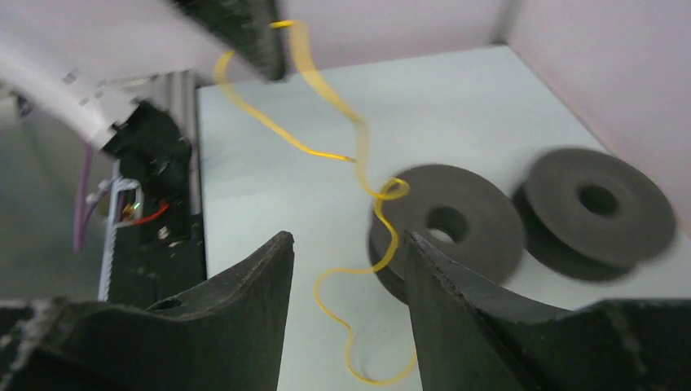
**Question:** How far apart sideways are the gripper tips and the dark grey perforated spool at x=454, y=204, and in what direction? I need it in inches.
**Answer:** 5.6 inches to the right

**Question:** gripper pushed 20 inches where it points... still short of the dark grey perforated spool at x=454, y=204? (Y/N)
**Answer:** N

